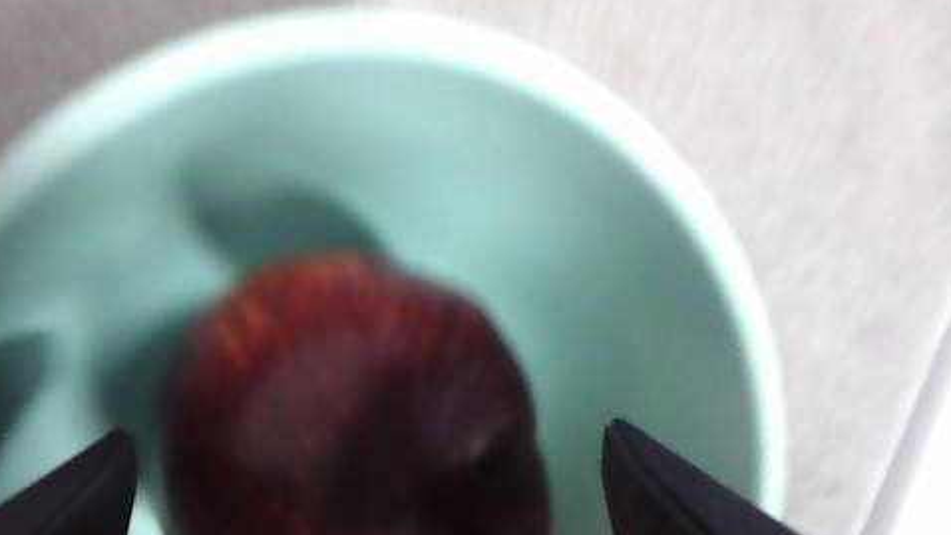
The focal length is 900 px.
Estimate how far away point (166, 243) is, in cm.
15.4
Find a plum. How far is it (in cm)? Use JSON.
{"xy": [357, 494], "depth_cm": 10.4}
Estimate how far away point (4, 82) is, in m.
0.16
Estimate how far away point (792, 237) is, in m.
0.20
